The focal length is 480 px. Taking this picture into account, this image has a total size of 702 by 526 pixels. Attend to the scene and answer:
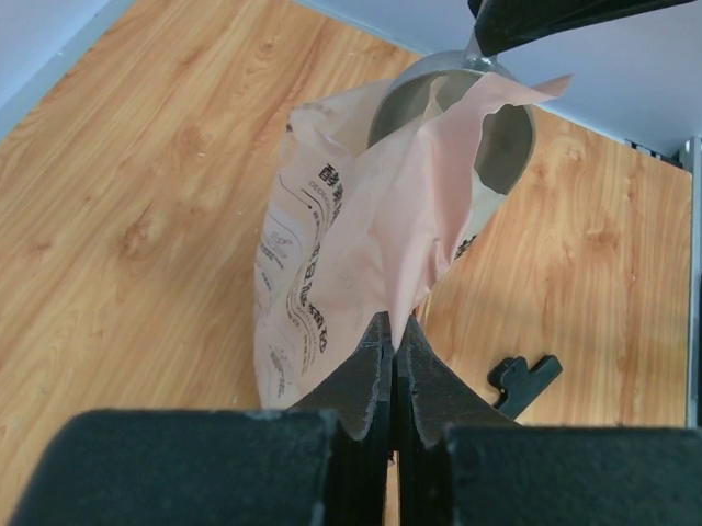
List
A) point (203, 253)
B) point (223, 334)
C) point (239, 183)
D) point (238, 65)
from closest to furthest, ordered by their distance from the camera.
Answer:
point (223, 334), point (203, 253), point (239, 183), point (238, 65)

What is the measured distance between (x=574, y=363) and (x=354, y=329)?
0.36m

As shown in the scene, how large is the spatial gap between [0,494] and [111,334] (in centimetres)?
12.6

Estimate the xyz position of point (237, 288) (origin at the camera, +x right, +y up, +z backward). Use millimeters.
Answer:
(-100, -23, -435)

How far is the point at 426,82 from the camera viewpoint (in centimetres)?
21.1

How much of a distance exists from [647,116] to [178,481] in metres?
0.75

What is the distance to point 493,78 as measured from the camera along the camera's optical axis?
0.520 feet

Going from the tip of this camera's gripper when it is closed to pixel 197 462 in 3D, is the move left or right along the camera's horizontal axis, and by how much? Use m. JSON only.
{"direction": "left", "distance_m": 0.024}

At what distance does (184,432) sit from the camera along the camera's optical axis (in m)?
0.03

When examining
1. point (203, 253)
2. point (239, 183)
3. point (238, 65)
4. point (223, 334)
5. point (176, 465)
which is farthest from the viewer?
point (238, 65)

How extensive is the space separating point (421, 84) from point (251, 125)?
1.088ft

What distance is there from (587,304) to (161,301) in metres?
0.41

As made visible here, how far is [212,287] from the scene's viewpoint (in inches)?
17.04

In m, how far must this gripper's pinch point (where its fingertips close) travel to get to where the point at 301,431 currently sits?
0.12

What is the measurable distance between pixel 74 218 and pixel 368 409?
1.459 ft

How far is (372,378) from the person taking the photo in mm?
93

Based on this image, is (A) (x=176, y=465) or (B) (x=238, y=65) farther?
(B) (x=238, y=65)

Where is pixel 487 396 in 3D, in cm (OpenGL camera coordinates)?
(12.5, -12.2, -42.2)

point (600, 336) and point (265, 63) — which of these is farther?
point (265, 63)

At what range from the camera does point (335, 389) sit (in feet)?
0.29

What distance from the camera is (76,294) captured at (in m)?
0.42

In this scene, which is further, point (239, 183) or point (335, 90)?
point (335, 90)

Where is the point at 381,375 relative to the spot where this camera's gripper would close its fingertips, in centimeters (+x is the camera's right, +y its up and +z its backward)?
(-0.8, -0.4, 5.3)

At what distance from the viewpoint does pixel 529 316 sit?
18.20 inches

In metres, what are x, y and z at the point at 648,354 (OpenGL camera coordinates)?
(0.310, -0.095, -0.462)

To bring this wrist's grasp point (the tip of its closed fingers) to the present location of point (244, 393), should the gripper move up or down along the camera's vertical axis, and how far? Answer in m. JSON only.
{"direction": "down", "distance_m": 0.089}

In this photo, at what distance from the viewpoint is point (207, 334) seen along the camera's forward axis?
0.41 meters
